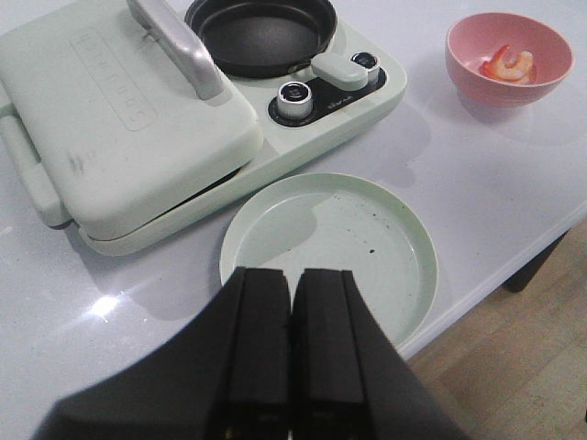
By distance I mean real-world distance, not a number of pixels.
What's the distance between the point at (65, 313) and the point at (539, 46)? about 56.7 cm
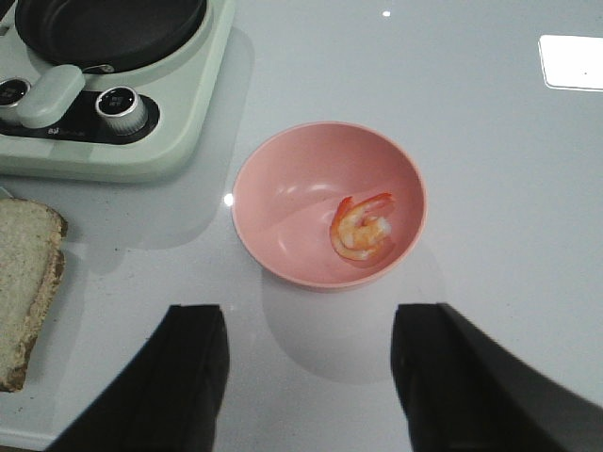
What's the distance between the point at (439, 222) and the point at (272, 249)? about 13.7 cm
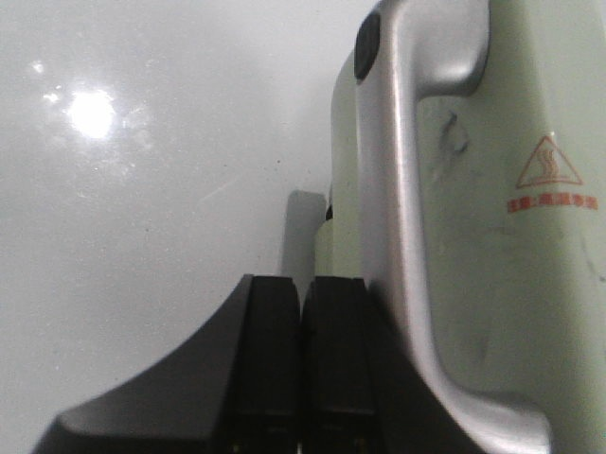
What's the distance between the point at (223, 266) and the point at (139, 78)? about 14.9 cm
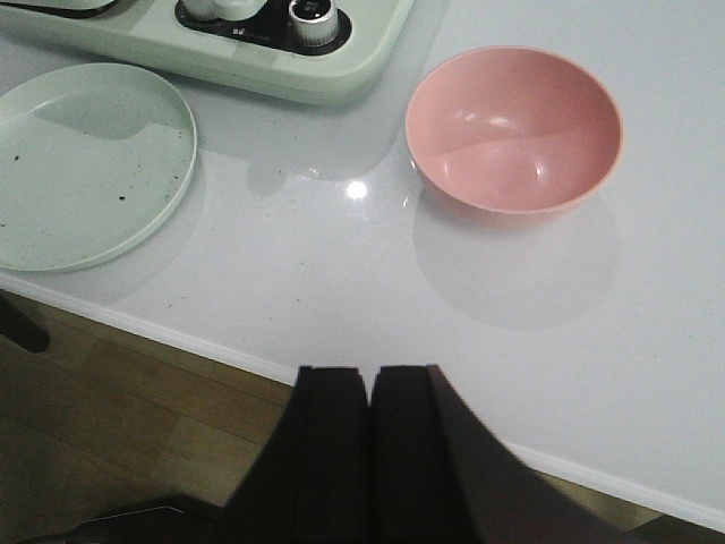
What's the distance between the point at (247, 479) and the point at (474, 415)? about 3.7 cm
